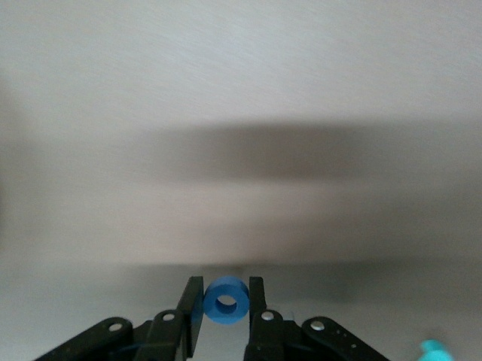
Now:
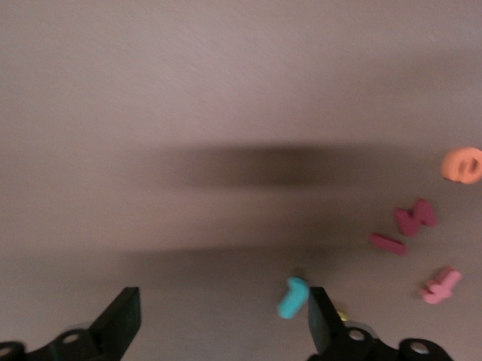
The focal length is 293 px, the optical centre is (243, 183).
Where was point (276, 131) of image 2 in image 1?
[421, 156]
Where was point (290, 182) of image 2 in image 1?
[436, 222]
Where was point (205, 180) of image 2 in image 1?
[320, 221]
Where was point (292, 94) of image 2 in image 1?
[450, 104]
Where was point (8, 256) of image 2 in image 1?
[84, 307]
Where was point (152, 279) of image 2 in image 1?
[248, 336]
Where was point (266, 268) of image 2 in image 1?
[393, 327]
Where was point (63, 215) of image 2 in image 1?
[144, 262]
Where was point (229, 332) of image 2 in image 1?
out of view
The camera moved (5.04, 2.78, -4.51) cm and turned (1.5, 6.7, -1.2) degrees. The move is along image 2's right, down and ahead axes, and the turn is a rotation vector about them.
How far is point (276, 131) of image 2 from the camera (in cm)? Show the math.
In image 1: (421, 156)
Lens distortion: small
Without the rotation = (421, 156) rotated by (-1.5, -6.7, 1.2) degrees = (377, 168)
Disparity in x = 377 - 276 = 101 px
Pixels from centre = 377 - 243 = 134 px
Depth = (focal length * move right - pixels from centre * move ahead) / disparity = (293 * 5.04 - 134 * (-4.51)) / 101 = (1476.72 - (-604.34)) / 101 = 2081.06 / 101 = 20.6 cm
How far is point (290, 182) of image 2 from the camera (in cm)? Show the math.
In image 1: (436, 222)
Lens distortion: small
Without the rotation = (436, 222) rotated by (-1.5, -6.7, 1.2) degrees = (390, 230)
Disparity in x = 390 - 290 = 100 px
Pixels from centre = 390 - 243 = 147 px
Depth = (focal length * move right - pixels from centre * move ahead) / disparity = (293 * 5.04 - 147 * (-4.51)) / 100 = (1476.72 - (-662.97)) / 100 = 2139.69 / 100 = 21.4 cm
